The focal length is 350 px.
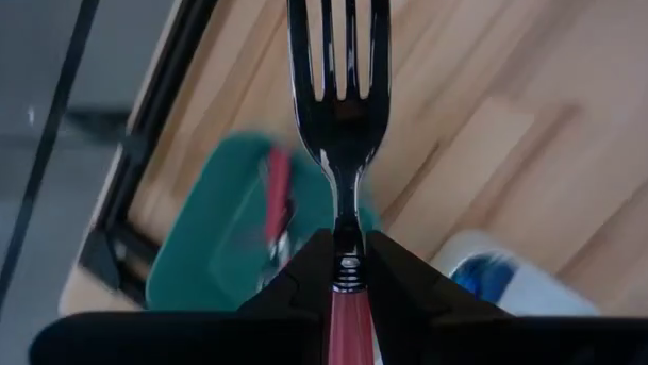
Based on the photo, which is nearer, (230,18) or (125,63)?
(230,18)

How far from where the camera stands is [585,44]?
25.6cm

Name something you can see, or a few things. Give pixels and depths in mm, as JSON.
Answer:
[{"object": "red-handled fork", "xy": [341, 112], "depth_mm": 93}]

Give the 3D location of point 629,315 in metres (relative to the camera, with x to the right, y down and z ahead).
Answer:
(0.252, 0.110, 0.280)

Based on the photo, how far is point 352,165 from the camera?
0.09m

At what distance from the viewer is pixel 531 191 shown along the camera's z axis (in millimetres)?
282

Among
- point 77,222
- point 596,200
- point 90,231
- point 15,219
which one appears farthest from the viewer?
point 15,219

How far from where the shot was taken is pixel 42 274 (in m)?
1.62

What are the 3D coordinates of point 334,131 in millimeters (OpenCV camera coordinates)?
(3, -14, 94)

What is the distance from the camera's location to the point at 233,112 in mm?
335

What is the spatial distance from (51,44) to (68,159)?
0.47m

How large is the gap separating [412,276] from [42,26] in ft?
6.22

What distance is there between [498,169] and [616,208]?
93 millimetres

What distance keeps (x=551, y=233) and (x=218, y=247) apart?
12.19 inches

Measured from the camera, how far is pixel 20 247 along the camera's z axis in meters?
1.63

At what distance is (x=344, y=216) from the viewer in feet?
0.31

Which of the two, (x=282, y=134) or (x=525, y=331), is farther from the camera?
(x=282, y=134)

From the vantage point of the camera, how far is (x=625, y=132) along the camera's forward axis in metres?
0.26
